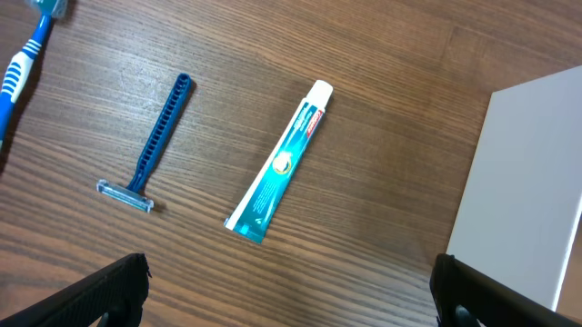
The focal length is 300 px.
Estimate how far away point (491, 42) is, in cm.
28.2
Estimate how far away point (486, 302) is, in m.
0.07
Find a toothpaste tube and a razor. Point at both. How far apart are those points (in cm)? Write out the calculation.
Toothpaste tube: pixel (249, 219), depth ≈ 24.4 cm
Razor: pixel (125, 194), depth ≈ 22.4 cm
Difference in the image plane ≈ 9.5 cm
Depth difference = 24.4 - 22.4 = 2.0 cm
Distance = √(difference in the image plane² + depth difference²) = √(9.5² + 2.0²) = 9.7 cm
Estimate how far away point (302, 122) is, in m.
0.24
